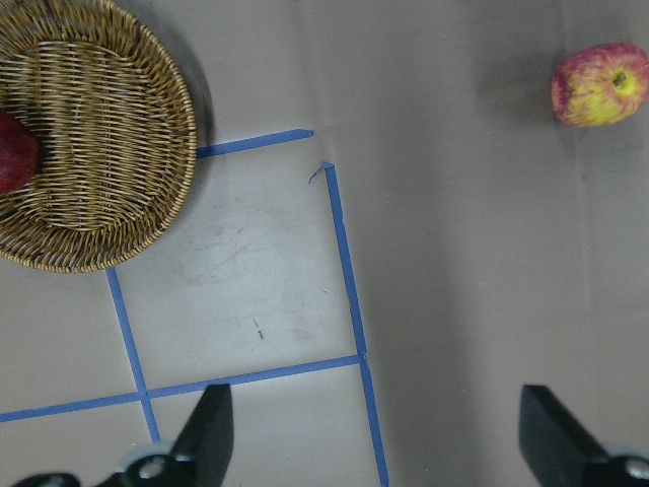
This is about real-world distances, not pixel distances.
Measure how far the spot at pixel (569, 224) and the spot at pixel (198, 191) are from each other.
I'd say 36.5 cm.

distance camera the spot at pixel (582, 147)
45.1 cm.

What's the z-distance of the spot at pixel (457, 19) from the camera?
Approximately 42.9 cm.

What distance separates the spot at pixel (54, 229) from the spot at pixel (526, 280)?
It's about 46.7 cm.

How far is the spot at pixel (582, 147) to the spot at pixel (457, 19)?
~16.9 cm

What's the distance to the spot at pixel (526, 280) from the camera position?
Depth: 47.5 cm.

